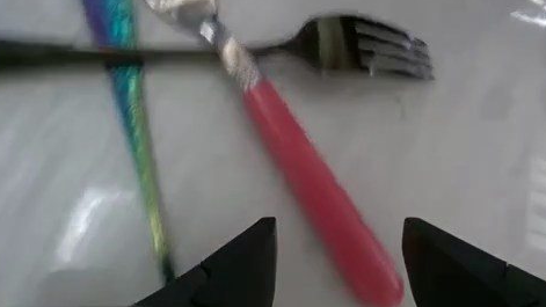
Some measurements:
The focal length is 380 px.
What's the camera's distance to the red fork located at [310, 183] (m)?
About 0.145 metres.
Of the two, the point at [475, 42] and the point at [291, 136], which is closest to the camera?
The point at [291, 136].
Is the point at [238, 263] at a shallower depth than the point at [326, 51]?
Yes.
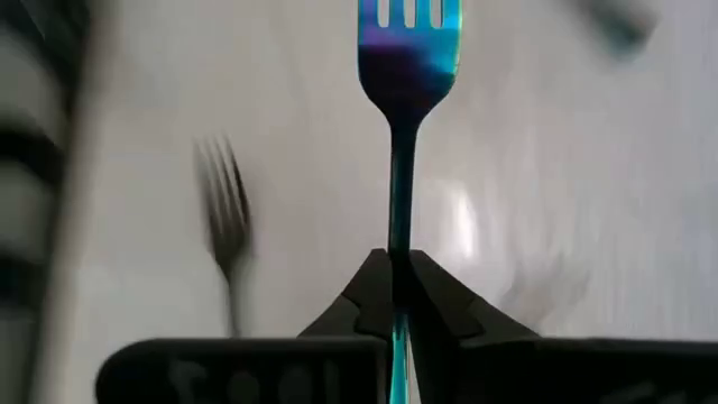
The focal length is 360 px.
What's the camera's distance to the teal fork located at [405, 67] (m)?
About 0.078 metres.
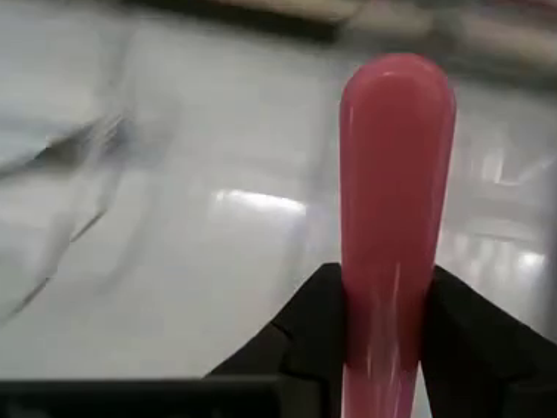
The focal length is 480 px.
What's the camera's distance to the point at [336, 369] (m)?
About 0.082 metres.
